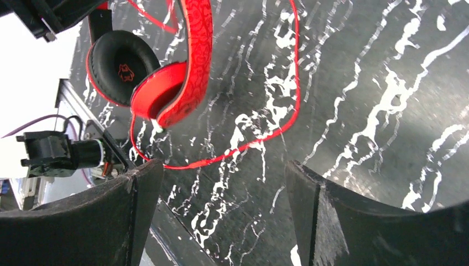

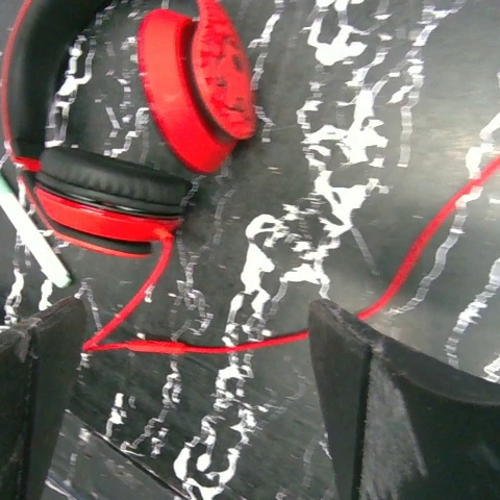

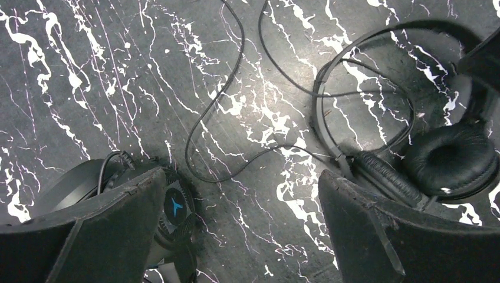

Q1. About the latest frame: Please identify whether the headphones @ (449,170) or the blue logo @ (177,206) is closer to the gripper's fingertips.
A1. the blue logo

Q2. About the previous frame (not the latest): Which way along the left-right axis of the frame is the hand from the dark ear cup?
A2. right

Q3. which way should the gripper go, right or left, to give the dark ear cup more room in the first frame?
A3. right

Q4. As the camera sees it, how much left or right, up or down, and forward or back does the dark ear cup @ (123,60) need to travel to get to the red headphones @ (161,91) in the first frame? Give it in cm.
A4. right: 5.9 cm, down: 4.4 cm and back: 4.4 cm

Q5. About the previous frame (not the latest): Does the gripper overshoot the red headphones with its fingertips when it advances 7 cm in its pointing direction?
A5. nope

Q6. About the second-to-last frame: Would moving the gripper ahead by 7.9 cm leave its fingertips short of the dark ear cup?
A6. yep

